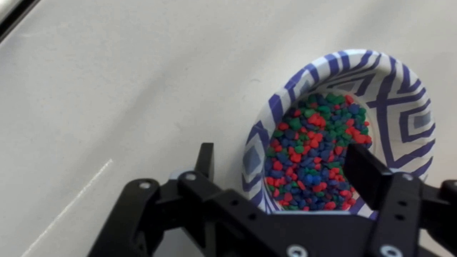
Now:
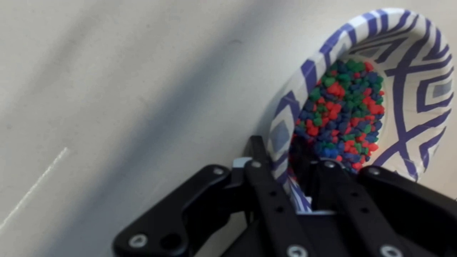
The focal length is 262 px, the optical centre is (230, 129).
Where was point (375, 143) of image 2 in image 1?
hidden
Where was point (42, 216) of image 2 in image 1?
[83, 217]
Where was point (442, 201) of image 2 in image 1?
on the gripper
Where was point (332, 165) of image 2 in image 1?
on the gripper
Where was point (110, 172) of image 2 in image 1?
hidden
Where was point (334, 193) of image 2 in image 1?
on the gripper
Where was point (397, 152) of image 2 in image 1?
hidden
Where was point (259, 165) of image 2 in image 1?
on the gripper
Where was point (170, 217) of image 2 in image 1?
on the gripper
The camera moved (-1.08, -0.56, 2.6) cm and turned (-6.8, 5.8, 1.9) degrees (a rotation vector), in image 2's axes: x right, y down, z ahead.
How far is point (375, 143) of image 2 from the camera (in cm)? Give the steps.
Match in image 1: hidden, so can't triangulate
Depth ≈ 20.2 cm
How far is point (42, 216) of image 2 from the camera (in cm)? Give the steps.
Match in image 1: (83, 217)
Lens distortion: small
Without the rotation = (83, 217) rotated by (6.8, -5.8, -1.9) degrees = (54, 193)
Parallax in y = 193 - 216 = -23 px
Pixels from centre = 193 - 129 = 64 px
Depth = (focal length × move down - pixels from centre × move ahead) / parallax = (262 × (-0.56) - 64 × 2.6) / (-23) = (-146.72 - 166.4) / (-23) = -313.12 / (-23) = 13.6 cm
